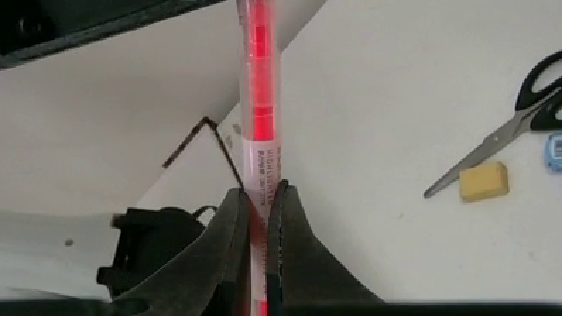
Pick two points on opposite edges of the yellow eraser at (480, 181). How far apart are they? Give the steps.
True span ≈ 3.5 cm
Edges: (459, 186), (507, 177)
Span in the image = √((507 − 459)² + (186 − 177)²) = 49 px
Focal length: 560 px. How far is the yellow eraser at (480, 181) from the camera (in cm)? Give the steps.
Distance = focal length × true span / span in the image = 560 × 3.5 / 49 = 40.0 cm
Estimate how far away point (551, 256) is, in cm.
34.9
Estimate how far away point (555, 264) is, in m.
0.34
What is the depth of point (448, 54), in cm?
49.8
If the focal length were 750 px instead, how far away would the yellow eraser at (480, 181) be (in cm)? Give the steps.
Distance = focal length × true span / span in the image = 750 × 3.5 / 49 = 53.6 cm
